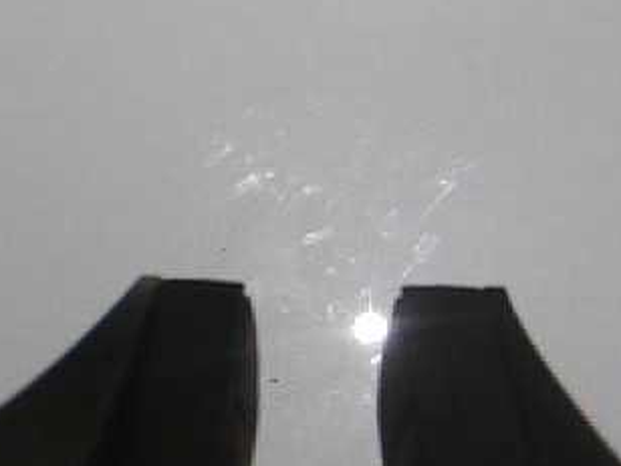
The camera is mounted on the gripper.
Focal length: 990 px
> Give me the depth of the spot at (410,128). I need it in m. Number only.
0.474
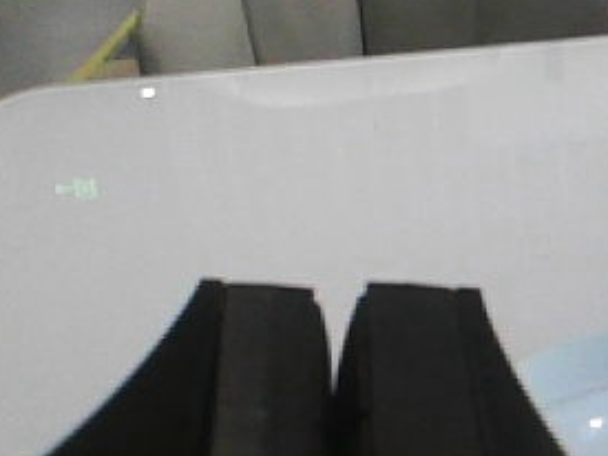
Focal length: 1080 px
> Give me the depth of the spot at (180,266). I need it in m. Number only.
0.601
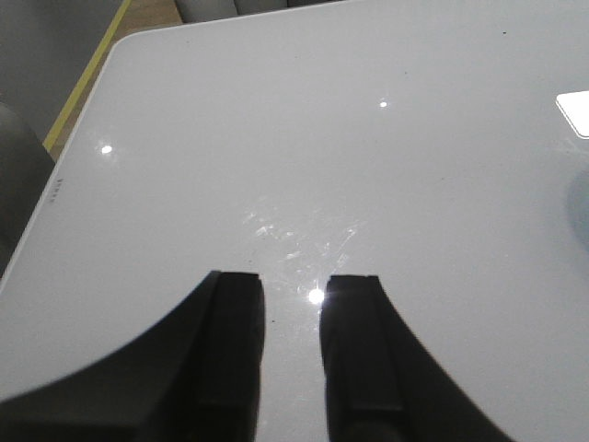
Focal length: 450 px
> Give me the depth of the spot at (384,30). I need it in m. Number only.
0.700
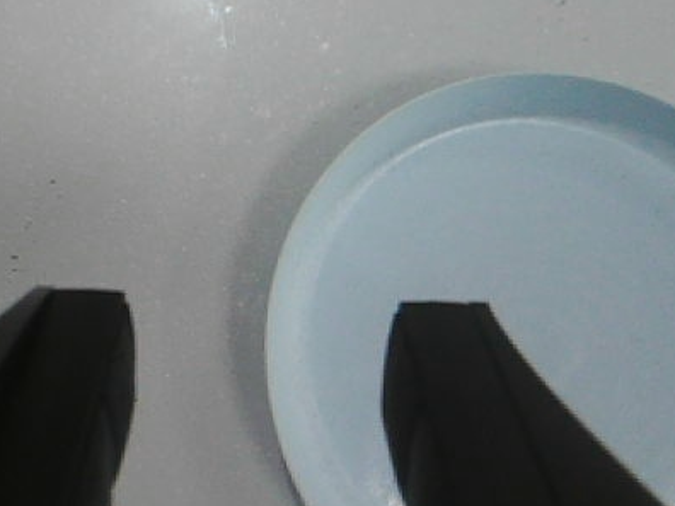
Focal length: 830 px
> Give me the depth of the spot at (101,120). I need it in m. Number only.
0.301
